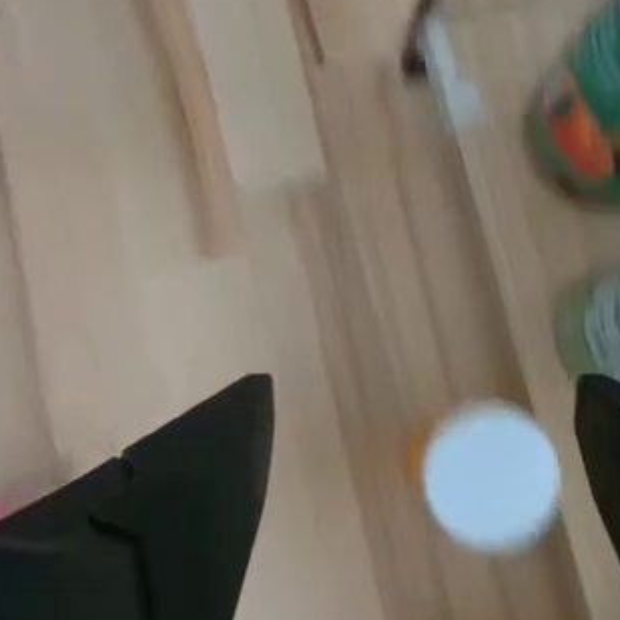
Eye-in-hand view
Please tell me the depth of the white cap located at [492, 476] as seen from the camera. 21 cm.
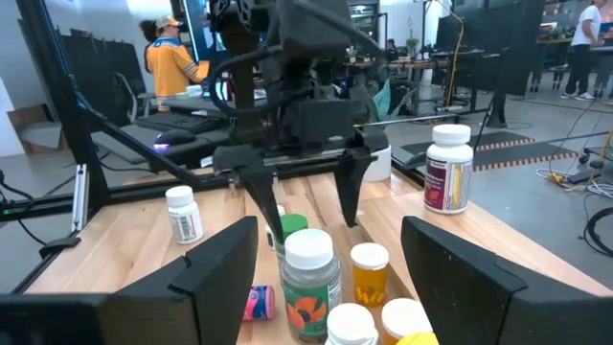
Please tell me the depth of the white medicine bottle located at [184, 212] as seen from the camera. 52 cm.
